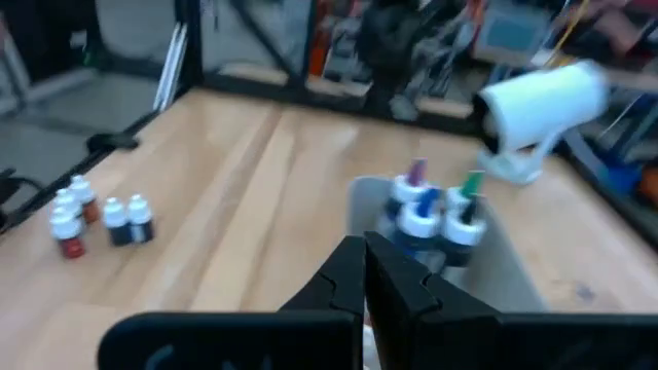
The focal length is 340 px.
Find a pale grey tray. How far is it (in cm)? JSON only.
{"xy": [495, 279], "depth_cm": 29.1}
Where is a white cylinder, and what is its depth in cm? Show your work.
Position in the image: (547, 101)
Endpoints: (535, 72), (555, 131)
Size in the image = sqrt((555 - 535)**2 + (131 - 72)**2) = 62 px
Physical size ~ 9.2 cm
Distance = focal length * physical size / size in the image = 340 * 9.2 / 62 = 50.5 cm
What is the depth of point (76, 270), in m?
0.281
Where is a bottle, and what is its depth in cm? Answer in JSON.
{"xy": [140, 215], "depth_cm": 30.1}
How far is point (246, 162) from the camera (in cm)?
45.6
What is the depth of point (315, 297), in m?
0.064
